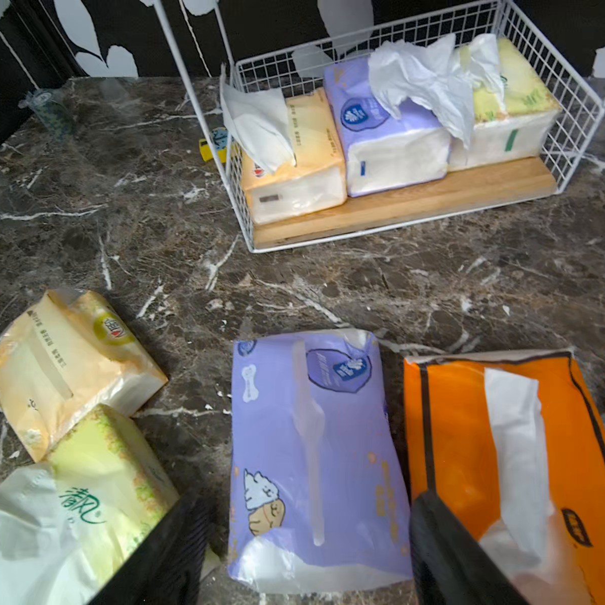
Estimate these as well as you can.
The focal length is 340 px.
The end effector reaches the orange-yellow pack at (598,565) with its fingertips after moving 0.114 m right, 0.053 m down and 0.015 m forward.
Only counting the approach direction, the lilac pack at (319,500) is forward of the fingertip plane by 0.053 m.
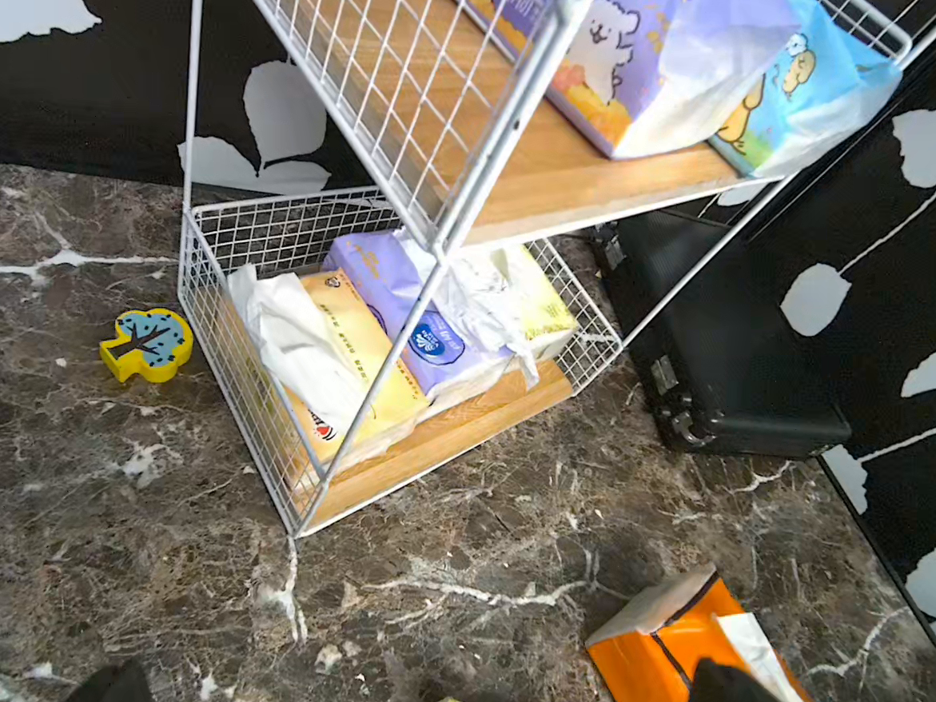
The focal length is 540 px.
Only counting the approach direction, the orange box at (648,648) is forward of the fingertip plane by 0.169 m.
